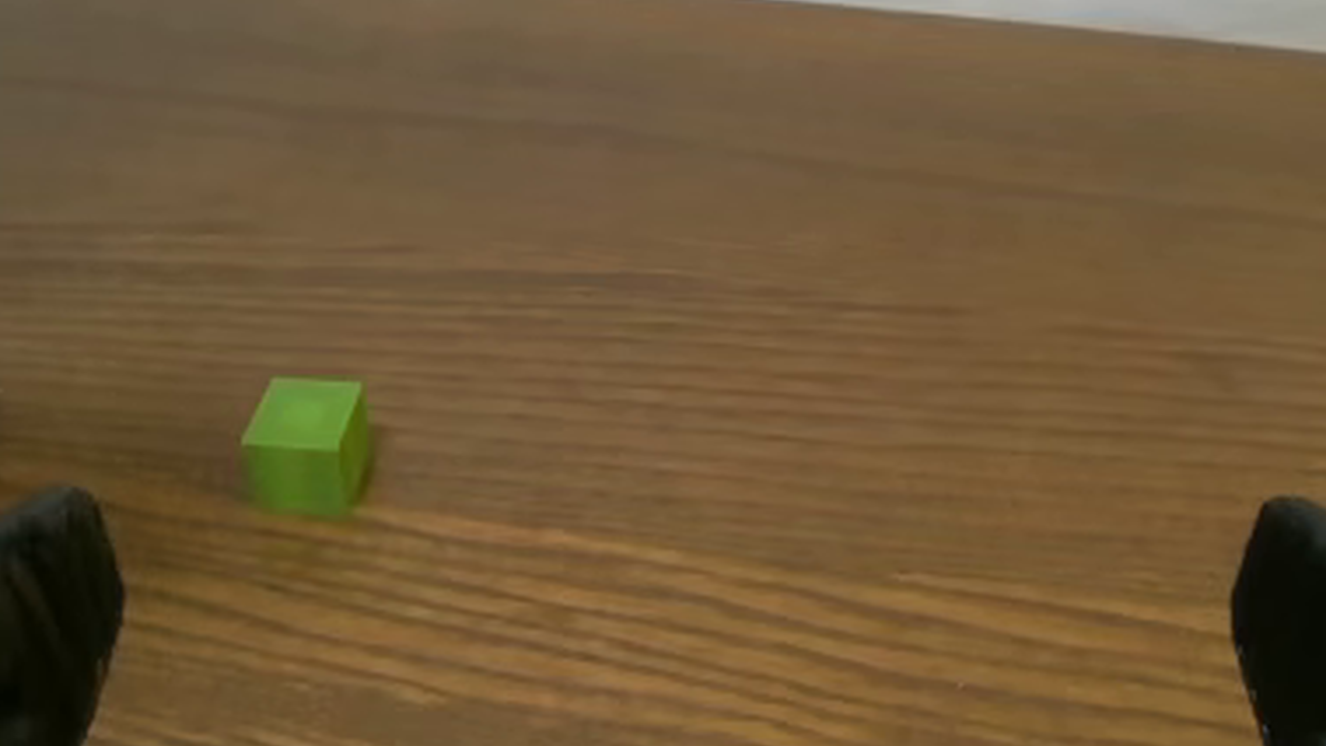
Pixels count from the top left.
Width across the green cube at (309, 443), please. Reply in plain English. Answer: The true width of the green cube at (309, 443) is 3 cm.
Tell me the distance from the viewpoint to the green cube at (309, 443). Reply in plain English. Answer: The range from the camera to the green cube at (309, 443) is 31 cm.
